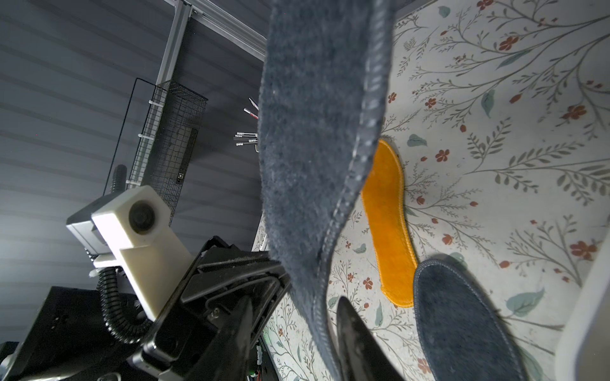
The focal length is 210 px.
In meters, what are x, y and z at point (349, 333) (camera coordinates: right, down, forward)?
(0.019, 0.047, 0.073)

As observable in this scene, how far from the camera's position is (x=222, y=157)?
0.717 meters

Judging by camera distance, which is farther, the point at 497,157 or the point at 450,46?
the point at 450,46

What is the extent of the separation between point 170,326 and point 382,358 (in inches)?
5.16

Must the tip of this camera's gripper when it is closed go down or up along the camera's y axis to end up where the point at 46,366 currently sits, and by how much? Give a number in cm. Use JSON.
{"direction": "down", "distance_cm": 5.9}

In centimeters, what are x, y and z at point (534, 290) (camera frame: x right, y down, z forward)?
(21.1, 8.5, 18.8)

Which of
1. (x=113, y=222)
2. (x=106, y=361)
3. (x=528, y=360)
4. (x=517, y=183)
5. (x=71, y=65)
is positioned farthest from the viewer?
(x=71, y=65)

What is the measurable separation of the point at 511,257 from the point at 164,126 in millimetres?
730

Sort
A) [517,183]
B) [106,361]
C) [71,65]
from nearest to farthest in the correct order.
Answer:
[106,361] < [517,183] < [71,65]

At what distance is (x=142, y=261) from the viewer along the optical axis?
14.0 cm

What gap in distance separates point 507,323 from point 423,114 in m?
0.246

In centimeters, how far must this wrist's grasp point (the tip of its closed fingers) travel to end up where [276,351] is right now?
48.9

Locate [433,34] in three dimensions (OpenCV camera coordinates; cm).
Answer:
(21.4, -22.0, 32.9)

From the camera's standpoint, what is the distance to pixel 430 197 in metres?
0.280

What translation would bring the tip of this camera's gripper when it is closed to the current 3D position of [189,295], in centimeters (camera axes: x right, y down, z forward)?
(-7.0, 1.6, 4.6)

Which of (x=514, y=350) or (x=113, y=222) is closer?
(x=113, y=222)

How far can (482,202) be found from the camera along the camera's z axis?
9.14 inches

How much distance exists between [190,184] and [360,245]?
56.2 cm

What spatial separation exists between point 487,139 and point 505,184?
53mm

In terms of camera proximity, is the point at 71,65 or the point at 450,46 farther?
the point at 71,65

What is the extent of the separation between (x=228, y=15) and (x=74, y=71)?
1.352ft

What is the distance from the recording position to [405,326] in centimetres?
27.0

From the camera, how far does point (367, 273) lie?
13.18 inches

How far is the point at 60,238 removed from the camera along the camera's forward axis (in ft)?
1.743

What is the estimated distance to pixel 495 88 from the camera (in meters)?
0.246

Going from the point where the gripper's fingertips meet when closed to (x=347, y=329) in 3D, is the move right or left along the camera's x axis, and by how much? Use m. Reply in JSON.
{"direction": "right", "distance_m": 0.018}

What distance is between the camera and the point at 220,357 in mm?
62
